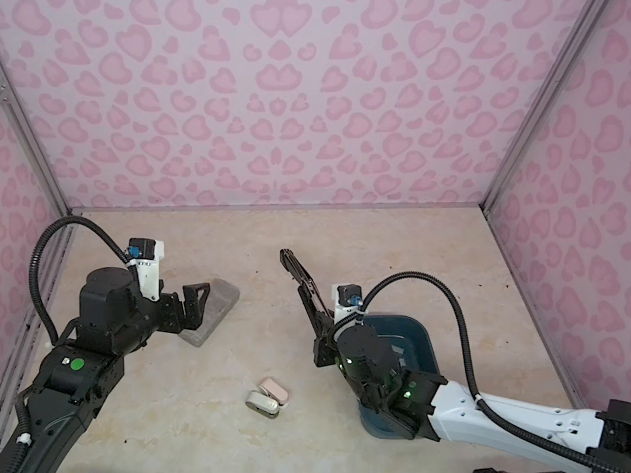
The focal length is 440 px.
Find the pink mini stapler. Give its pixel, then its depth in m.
(272, 388), 0.877 m
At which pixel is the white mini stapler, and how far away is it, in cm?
(259, 402), 86.0 cm
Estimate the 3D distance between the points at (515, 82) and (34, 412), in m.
1.11
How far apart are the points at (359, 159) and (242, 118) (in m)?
0.33
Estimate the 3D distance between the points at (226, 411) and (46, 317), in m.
0.46
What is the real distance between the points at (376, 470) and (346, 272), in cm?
44.7
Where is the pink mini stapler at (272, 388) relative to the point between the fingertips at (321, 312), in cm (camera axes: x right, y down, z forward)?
-8.8, 15.8, 5.5
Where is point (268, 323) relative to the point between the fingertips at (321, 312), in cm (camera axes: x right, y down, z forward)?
-9.0, 5.2, 18.2
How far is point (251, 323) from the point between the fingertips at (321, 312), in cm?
23.4
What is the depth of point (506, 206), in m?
1.21
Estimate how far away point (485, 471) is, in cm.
67.8
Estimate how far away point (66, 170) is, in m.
1.17
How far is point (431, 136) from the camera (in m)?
1.11
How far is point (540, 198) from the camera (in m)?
1.07
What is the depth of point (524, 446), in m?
0.50
